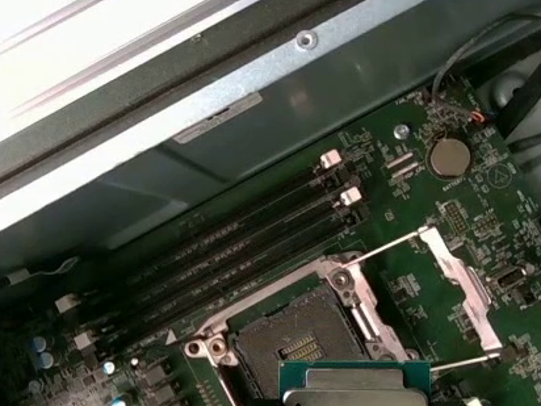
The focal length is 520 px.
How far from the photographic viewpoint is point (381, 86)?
228 millimetres

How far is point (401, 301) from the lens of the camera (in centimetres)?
25.9

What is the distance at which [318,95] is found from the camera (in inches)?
7.59

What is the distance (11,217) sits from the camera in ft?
0.42

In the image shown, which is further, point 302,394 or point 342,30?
point 302,394

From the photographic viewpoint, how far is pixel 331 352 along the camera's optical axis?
0.26 meters

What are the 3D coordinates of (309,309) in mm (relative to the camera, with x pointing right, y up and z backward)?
(20, -54, -262)

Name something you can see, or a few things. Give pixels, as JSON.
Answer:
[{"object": "cpu cover", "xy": [473, 292]}]

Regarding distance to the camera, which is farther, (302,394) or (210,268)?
(210,268)

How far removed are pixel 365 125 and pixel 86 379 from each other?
7.65 inches

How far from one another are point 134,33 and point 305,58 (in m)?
0.21

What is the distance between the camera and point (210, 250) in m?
0.27

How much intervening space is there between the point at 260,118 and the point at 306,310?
115 millimetres

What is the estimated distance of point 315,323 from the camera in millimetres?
261

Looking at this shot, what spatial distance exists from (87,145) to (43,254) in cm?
12.6

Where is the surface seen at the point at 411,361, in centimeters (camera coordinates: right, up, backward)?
(4.2, -4.8, -15.2)

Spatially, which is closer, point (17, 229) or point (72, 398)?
point (17, 229)

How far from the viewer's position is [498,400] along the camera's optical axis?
250mm
